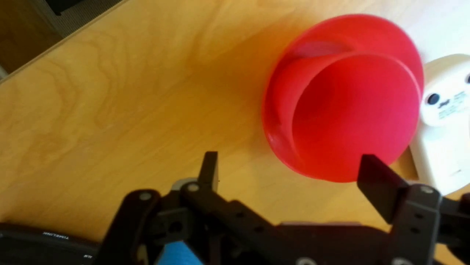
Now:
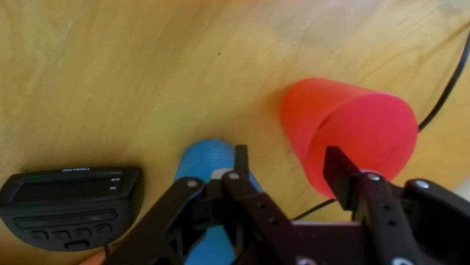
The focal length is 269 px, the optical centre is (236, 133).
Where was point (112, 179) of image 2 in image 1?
[85, 255]
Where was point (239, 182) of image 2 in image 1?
on the gripper
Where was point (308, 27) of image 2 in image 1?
[295, 184]
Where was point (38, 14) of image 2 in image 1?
[88, 112]
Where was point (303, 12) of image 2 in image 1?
[294, 173]
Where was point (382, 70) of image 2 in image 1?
hidden
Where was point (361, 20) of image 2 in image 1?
[336, 191]
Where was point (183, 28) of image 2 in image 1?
[198, 156]
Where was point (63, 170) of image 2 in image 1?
[44, 232]
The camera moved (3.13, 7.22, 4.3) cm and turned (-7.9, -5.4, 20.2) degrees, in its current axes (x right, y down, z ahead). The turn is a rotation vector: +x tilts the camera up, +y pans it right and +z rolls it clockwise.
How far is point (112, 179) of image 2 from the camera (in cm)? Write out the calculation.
In image 1: (85, 255)
Lens distortion: small
Corrected for the turn = (85, 255) rotated by (7.9, 5.4, -20.2) degrees = (163, 245)
Disparity in y = 245 - 179 = 66 px
Pixels from centre = 245 - 133 = 112 px
Depth = (focal length · move down - pixels from centre · move ahead) / disparity = (269 · 7.22 - 112 · 4.3) / 66 = (1942.18 - 481.6) / 66 = 1460.58 / 66 = 22.1 cm
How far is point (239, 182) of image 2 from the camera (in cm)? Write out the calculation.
In image 1: it moves with the camera, so can't triangulate
Depth ≈ 11.9 cm
